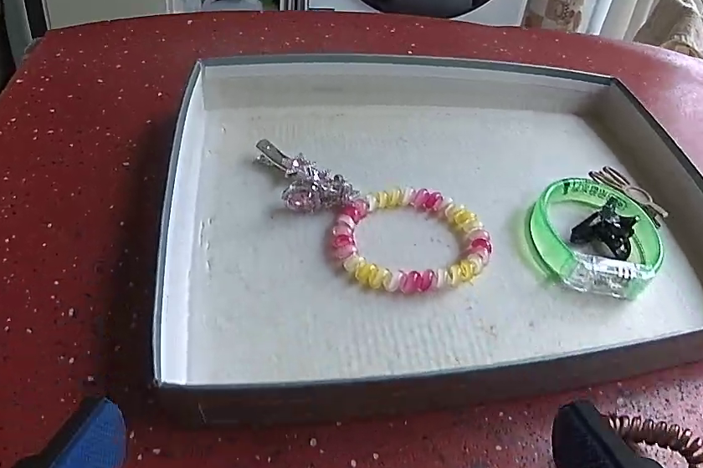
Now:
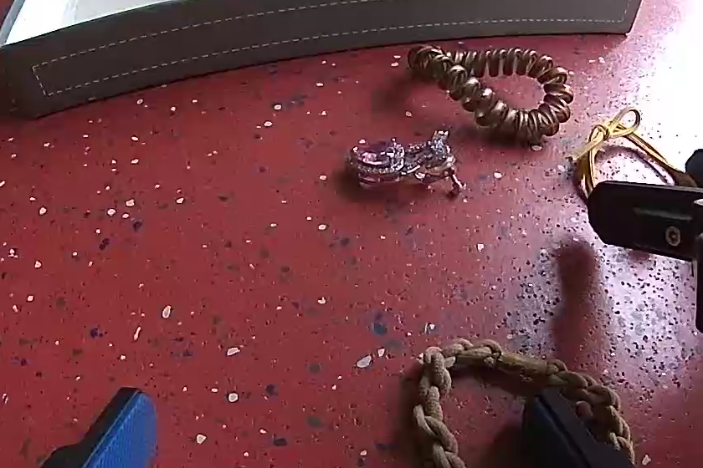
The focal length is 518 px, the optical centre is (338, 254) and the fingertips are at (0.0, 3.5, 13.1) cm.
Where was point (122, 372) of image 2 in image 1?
out of view
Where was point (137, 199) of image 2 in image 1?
out of view
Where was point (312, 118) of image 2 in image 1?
out of view
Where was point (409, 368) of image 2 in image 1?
out of view
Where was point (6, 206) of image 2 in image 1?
out of view
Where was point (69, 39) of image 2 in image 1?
[245, 393]
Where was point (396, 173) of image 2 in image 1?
out of view
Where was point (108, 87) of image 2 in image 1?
[278, 422]
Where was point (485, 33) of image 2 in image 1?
[639, 372]
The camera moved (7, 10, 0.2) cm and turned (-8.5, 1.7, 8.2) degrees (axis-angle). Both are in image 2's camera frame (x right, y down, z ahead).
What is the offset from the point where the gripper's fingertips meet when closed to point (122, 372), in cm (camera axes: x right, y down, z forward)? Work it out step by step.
In image 1: out of view, so can't triangulate
Depth ≈ 12.4 cm
Right of the camera ≈ -5.6 cm
Down from the camera ≈ 3.1 cm
Offset = (right, down, depth) − fingertips = (-5.6, 3.1, 12.4) − (0.0, 3.5, 13.1) = (-5.6, -0.4, -0.7) cm
Would closing now pinch that exact spot? no
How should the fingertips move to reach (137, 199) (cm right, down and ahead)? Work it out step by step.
In image 1: out of view, so can't triangulate
Depth ≈ 15.6 cm
Right of the camera ≈ -6.4 cm
Down from the camera ≈ -1.8 cm
Offset = (right, down, depth) − fingertips = (-6.4, -1.8, 15.6) − (0.0, 3.5, 13.1) = (-6.4, -5.3, 2.5) cm
Would closing now pinch that exact spot? no
